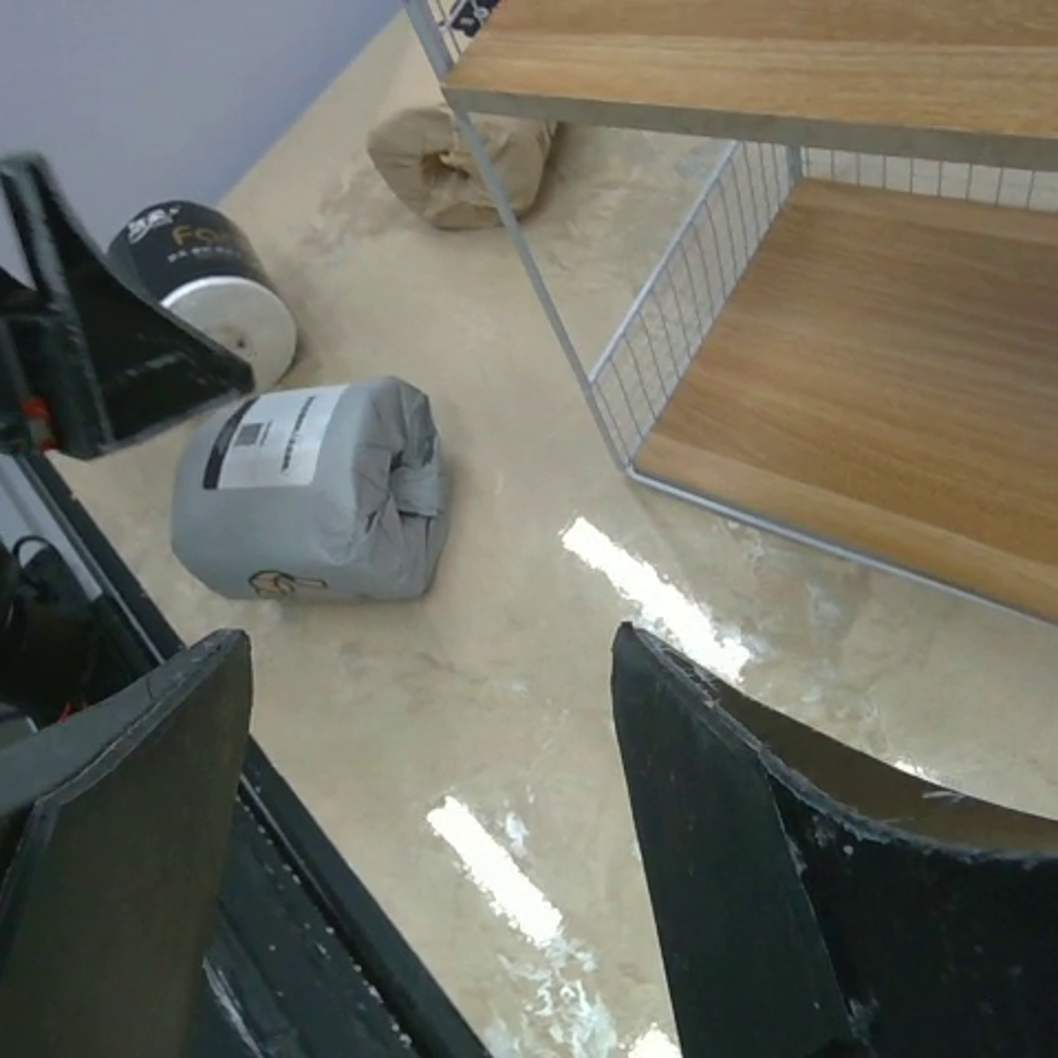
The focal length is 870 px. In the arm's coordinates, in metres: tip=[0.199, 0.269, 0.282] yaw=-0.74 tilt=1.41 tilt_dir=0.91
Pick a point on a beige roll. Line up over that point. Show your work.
Beige roll: pixel (422, 155)
Going straight down, the gripper lands at: (698, 867)
Error right in the image ≈ -0.090 m
Error up in the image ≈ 0.397 m
Image right, in the arm's axes = (cos(yaw), sin(yaw)) = (cos(-0.74), sin(-0.74)) = (0.738, -0.674)
Image up, in the arm's axes = (-sin(yaw), cos(yaw)) = (0.674, 0.738)
Move = error right × image right + error up × image up = -0.090 × (0.738, -0.674) + 0.397 × (0.674, 0.738) = (0.201, 0.354) m
Target = tip + move = (0.199, 0.269) + (0.201, 0.354) = (0.400, 0.623) m
Distance to move = √(0.201² + 0.354²) = 0.407 m
Lined up already (within 0.02 m)? 0.407 ≥ 0.02, so no
